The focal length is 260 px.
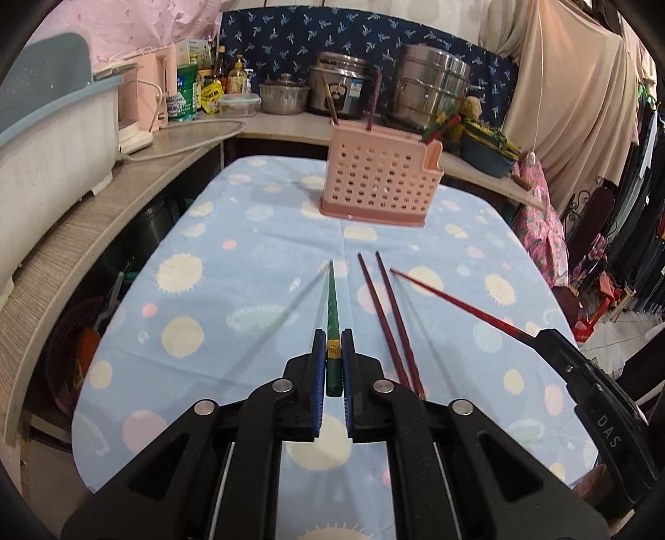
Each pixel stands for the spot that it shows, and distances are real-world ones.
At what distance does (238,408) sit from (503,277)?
43.4 centimetres

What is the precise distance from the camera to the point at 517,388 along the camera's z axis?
0.220m

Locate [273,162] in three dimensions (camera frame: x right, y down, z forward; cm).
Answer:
(-13.7, -24.6, 54.1)

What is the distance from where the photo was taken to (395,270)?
1.093 feet

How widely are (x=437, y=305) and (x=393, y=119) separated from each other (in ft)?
2.561

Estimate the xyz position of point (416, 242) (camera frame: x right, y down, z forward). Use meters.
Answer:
(0.130, -0.042, 0.385)

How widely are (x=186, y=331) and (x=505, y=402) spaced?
350mm

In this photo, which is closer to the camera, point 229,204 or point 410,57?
point 229,204

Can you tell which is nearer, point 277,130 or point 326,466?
point 326,466

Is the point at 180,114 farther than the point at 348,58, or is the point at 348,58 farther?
the point at 348,58

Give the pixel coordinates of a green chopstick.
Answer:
(333, 305)

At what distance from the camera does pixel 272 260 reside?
1.024 ft

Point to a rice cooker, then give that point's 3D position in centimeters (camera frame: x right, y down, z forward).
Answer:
[343, 89], at (3.6, -63.8, 74.7)

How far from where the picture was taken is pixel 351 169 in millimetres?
352

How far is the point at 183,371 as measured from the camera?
19.2 centimetres

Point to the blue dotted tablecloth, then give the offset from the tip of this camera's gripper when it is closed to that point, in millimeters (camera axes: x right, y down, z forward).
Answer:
[249, 291], offset (-92, -10, 142)

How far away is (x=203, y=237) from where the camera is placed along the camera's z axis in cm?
32.2

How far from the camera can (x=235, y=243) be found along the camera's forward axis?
0.324 m

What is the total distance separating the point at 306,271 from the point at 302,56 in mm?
1125

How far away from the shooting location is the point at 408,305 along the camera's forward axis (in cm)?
29.3

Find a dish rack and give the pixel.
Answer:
(50, 137)

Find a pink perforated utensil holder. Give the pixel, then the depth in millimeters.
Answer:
[376,179], 365 millimeters
